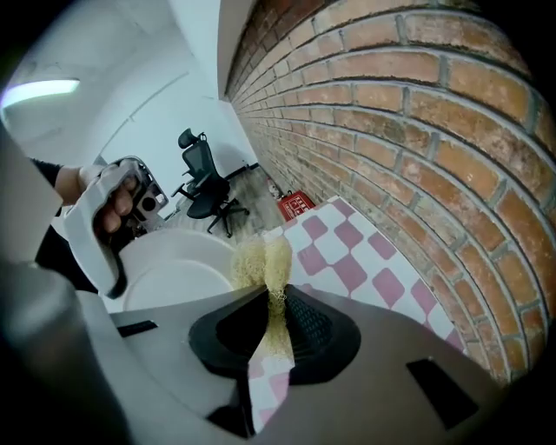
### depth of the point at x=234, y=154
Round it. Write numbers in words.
Eight feet.

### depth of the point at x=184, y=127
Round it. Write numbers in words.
Five feet.

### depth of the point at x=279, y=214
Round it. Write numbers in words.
Five feet.

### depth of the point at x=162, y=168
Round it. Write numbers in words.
Six feet.

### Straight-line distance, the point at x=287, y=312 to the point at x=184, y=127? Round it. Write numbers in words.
Nine feet.

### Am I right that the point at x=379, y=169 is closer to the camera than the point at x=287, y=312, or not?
No.

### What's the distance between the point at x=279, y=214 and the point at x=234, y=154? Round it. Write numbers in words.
Five feet.

